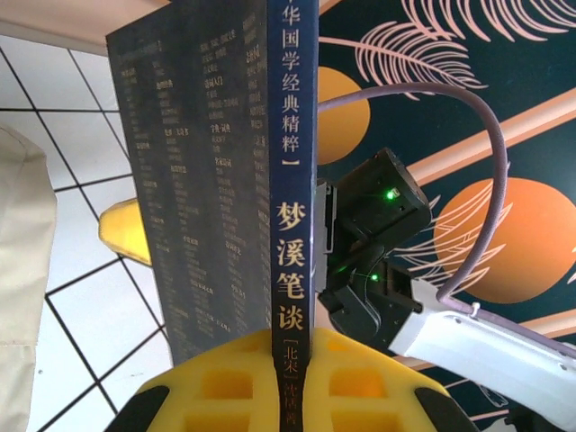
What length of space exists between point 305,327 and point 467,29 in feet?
2.119

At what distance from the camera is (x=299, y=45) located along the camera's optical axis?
0.068 meters

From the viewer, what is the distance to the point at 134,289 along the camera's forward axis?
43.3 centimetres

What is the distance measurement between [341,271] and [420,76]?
44.7cm

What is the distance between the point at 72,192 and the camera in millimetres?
414

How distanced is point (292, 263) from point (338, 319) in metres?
0.241

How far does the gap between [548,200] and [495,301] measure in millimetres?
200

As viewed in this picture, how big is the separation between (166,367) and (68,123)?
32.9 centimetres

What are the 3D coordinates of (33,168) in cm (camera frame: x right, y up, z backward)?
(-23.7, 4.6, -33.0)

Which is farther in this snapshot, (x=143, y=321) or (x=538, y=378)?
(x=143, y=321)

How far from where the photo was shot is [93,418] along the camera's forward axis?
0.334 metres

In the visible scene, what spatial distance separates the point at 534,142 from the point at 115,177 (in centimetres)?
63.9

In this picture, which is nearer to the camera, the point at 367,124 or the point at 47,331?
the point at 47,331

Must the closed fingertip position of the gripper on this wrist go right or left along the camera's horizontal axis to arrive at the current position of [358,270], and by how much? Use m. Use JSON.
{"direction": "right", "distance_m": 0.059}

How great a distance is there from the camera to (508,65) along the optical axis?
1.810 feet

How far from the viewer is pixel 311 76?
0.226 feet

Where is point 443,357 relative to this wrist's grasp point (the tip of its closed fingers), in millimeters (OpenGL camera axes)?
(138, -90, -221)

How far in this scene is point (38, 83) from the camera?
43.3 cm

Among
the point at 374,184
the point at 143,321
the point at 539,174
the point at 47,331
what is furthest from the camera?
the point at 539,174

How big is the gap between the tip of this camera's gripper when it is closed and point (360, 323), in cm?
21.8

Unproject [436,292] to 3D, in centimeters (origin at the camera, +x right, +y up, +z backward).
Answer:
(14.2, -7.0, -33.4)

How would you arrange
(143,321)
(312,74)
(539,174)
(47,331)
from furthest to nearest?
(539,174) → (143,321) → (47,331) → (312,74)

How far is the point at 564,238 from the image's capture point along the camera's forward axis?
58.6cm

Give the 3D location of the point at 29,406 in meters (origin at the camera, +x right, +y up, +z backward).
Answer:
(-0.214, -0.157, -0.294)

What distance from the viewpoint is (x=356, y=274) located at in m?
0.297

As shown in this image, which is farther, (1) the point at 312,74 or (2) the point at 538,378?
(2) the point at 538,378

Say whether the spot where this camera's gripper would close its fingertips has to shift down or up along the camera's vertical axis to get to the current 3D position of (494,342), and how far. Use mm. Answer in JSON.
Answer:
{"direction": "down", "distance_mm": 73}
